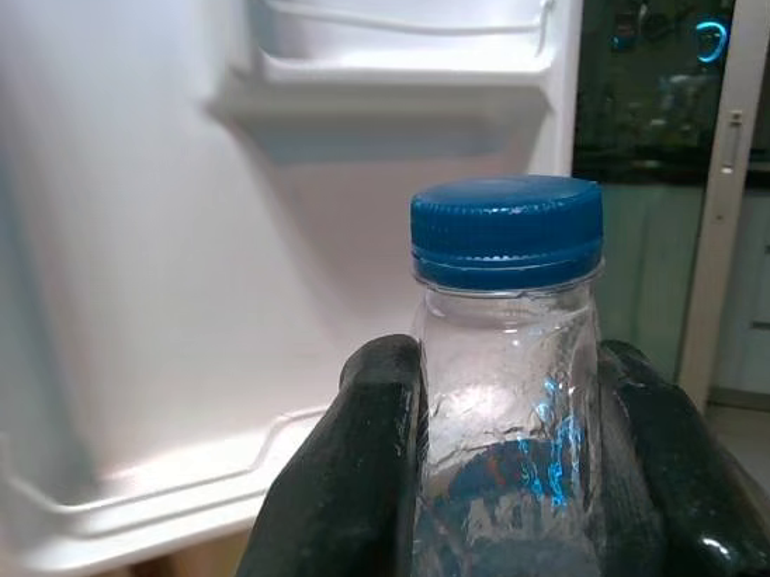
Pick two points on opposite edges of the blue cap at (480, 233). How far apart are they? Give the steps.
Physical size ≈ 2.6 cm
Edge pixels: (413, 237), (602, 228)
Apparent size = √((602 - 413)² + (237 - 228)²) = 189 px
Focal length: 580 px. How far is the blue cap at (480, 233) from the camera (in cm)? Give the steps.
Distance from the camera = focal length × physical size / apparent size = 580 × 2.6 / 189 = 8.0 cm
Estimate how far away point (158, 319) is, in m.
0.320
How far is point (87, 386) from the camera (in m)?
0.321
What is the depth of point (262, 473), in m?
0.330
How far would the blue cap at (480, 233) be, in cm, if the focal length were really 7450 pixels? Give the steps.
Distance from the camera = focal length × physical size / apparent size = 7450 × 2.6 / 189 = 102.5 cm
